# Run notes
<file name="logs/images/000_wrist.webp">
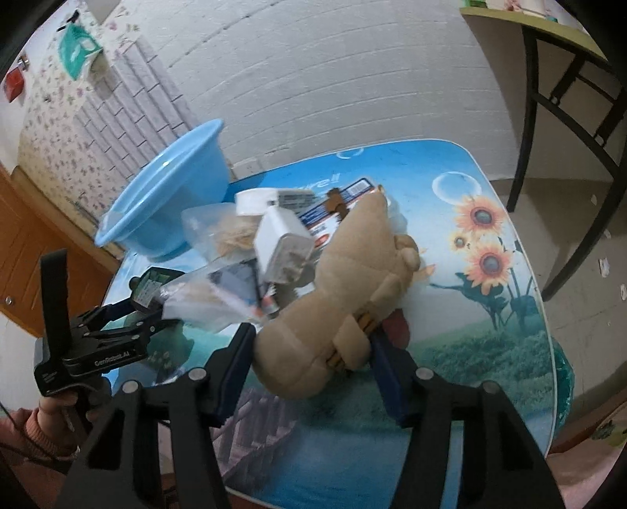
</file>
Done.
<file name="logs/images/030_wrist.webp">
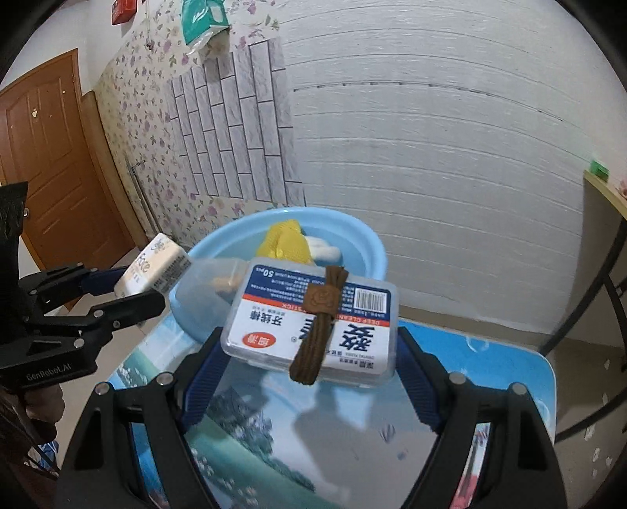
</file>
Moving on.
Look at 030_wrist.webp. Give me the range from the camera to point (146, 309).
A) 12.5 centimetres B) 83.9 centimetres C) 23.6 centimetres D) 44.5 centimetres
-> A)
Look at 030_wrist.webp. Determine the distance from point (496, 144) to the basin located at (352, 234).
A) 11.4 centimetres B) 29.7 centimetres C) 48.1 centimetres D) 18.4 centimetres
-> C)
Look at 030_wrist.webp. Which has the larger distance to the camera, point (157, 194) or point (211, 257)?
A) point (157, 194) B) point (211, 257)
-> A)
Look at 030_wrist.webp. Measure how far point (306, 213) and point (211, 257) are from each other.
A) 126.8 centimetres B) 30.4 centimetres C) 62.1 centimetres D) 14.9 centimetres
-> D)
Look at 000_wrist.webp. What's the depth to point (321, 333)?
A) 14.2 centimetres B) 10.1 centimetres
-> B)
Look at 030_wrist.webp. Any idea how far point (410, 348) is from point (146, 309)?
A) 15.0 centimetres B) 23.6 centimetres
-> A)
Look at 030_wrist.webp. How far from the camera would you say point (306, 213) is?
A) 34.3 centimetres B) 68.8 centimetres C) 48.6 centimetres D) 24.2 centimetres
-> A)
